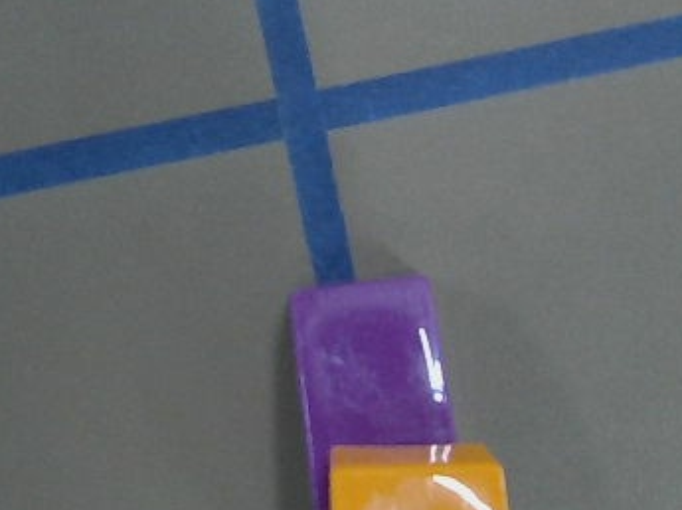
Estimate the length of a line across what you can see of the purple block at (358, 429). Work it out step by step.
Real size ~ 3.1 cm
Endpoints: (307, 436), (450, 418)
Size in pixels = sqrt((450 - 307)**2 + (436 - 418)**2) = 144 px
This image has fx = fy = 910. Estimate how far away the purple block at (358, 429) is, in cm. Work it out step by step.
Distance = focal length * real size / size in pixels = 910 * 3.1 / 144 = 19.6 cm
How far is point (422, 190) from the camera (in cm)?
21.9
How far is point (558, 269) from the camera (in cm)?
22.0
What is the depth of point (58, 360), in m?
0.219
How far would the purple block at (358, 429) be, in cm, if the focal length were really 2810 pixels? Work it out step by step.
Distance = focal length * real size / size in pixels = 2810 * 3.1 / 144 = 60.5 cm
